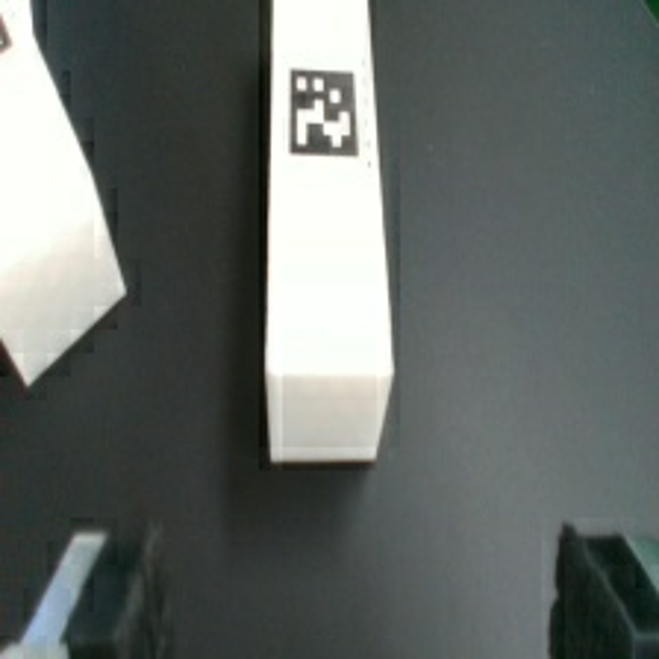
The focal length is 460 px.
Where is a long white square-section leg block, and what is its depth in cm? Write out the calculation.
Location: (330, 251)
Endpoints: (263, 232), (386, 232)
Size in pixels = 386 - 263 = 123 px
Physical size ~ 3.2 cm
Depth = focal length * physical size / size in pixels = 460 * 3.2 / 123 = 12.0 cm
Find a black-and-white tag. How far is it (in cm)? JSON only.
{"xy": [322, 113], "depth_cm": 13.4}
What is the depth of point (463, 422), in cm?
14.1
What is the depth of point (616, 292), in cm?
16.1
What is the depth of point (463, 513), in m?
0.132
